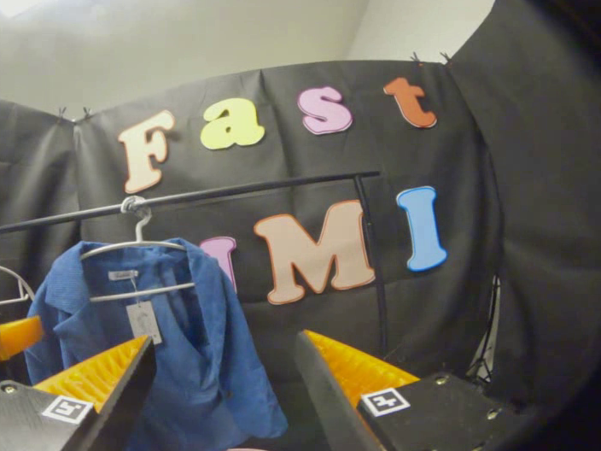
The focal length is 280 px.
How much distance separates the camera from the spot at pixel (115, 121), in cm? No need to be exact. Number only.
89
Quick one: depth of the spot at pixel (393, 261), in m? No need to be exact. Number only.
0.84
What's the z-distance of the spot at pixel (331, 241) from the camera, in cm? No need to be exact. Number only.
83
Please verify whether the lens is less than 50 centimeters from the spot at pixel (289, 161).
No
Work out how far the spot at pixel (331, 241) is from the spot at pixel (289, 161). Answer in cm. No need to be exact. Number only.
32
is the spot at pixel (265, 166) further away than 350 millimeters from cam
Yes
